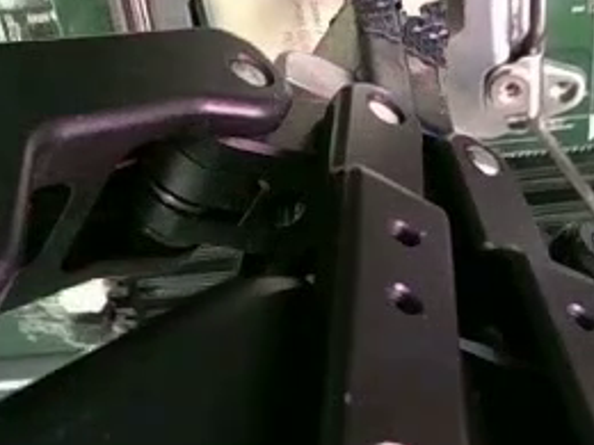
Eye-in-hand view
From the lens, the surface at (5, 160) is about 0.080 meters away.
Measured from the camera, the surface at (270, 434) is 0.074 meters away.
The camera is separated from the surface at (209, 94) by 0.103 meters.
From the surface at (570, 329) to the surface at (5, 160) it is 0.056 meters.
The depth of the surface at (316, 306) is 0.084 meters.
Judging by eye, the surface at (414, 149) is 0.115 meters from the camera.
In this image, the depth of the surface at (487, 238) is roughly 0.105 meters.
